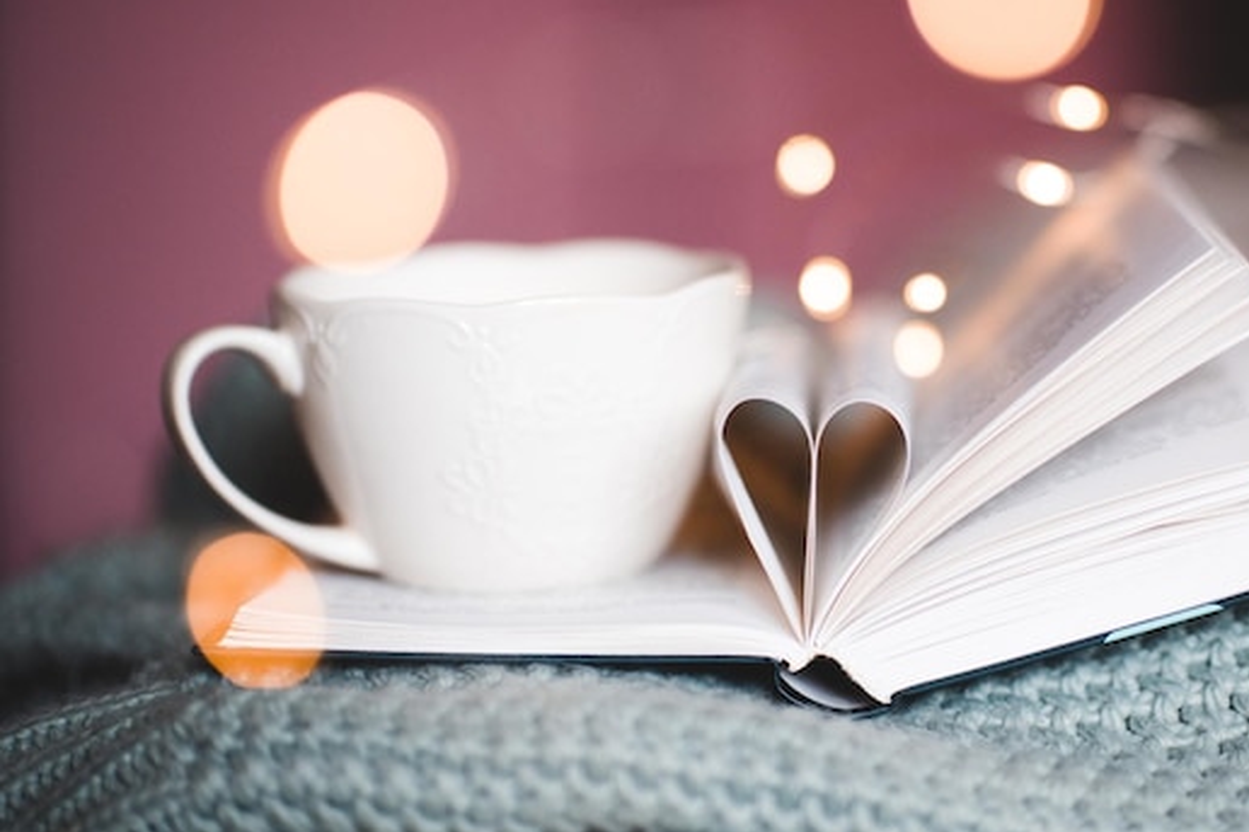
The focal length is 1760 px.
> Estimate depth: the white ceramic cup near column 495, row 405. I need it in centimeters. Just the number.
38.1
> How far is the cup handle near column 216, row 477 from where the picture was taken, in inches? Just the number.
15.9
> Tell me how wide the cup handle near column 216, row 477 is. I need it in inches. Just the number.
1.2
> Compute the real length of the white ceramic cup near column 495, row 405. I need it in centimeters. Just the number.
12.1
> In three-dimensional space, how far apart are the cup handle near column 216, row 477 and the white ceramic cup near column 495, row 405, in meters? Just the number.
0.072
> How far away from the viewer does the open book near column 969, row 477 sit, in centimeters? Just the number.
37.3
